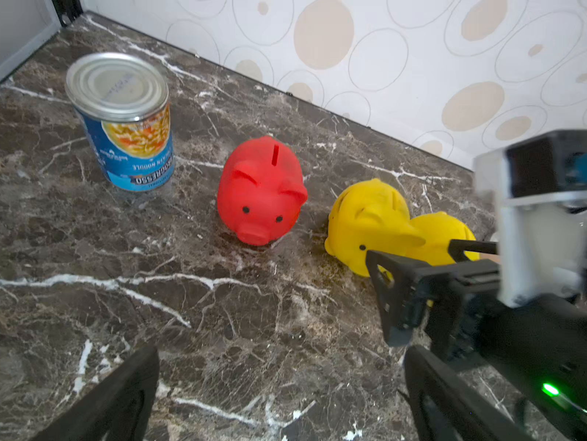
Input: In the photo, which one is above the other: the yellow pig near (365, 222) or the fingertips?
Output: the yellow pig near (365, 222)
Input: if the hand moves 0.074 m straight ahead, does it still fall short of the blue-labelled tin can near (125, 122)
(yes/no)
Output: yes
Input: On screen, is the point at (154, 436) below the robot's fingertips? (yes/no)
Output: yes
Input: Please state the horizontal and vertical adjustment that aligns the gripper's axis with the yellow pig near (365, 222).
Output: right 0.097 m and down 0.041 m
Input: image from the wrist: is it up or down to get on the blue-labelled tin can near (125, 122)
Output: up
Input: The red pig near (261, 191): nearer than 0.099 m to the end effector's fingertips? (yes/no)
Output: no
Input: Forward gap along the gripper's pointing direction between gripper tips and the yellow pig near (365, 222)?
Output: about 0.187 m
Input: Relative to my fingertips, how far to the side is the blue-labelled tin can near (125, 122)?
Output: left 0.140 m
